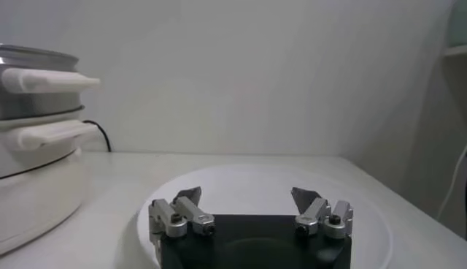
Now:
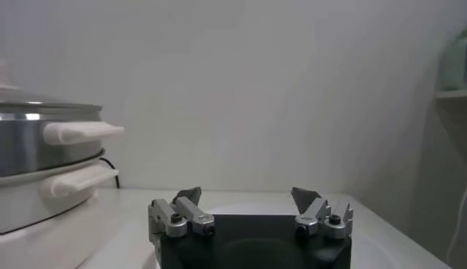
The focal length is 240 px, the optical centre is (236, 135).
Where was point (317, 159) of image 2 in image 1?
[312, 122]
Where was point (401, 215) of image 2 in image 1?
[396, 178]
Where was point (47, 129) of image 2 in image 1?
[5, 73]
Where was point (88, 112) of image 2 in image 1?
[59, 61]
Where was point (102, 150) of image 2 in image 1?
[81, 106]
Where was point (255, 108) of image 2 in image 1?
[248, 67]
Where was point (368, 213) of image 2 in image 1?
[362, 174]
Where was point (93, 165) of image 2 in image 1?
[69, 120]
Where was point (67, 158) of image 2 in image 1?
[36, 109]
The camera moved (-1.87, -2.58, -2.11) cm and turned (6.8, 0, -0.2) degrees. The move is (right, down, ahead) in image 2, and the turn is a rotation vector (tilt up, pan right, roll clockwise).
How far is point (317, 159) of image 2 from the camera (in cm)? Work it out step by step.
Same point in image 1: (312, 122)
Lens distortion: small
Corrected for the turn = (312, 122) rotated by (-6.8, 0, 0.2) degrees = (312, 151)
Shift in y = 151 - 159 = -8 px, too small to triangulate
Estimated depth ≈ 66.1 cm
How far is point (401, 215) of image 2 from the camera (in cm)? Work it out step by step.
Same point in image 1: (396, 178)
Lens distortion: small
Corrected for the turn = (396, 178) rotated by (-6.8, 0, 0.2) degrees = (400, 209)
Shift in y = 209 - 215 = -6 px, too small to triangulate
Estimated depth ≈ 68.2 cm
